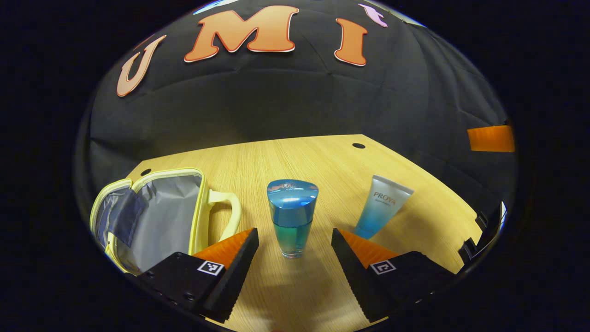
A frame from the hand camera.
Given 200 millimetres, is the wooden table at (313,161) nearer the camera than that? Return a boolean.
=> False
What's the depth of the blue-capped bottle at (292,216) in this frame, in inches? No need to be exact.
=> That's 4 inches.
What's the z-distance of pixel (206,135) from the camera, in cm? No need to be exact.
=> Looks like 47 centimetres.
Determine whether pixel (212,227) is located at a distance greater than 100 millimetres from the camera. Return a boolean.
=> True
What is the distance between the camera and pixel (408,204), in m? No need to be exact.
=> Maybe 0.24 metres.
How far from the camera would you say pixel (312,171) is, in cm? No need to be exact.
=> About 36 centimetres from the camera.
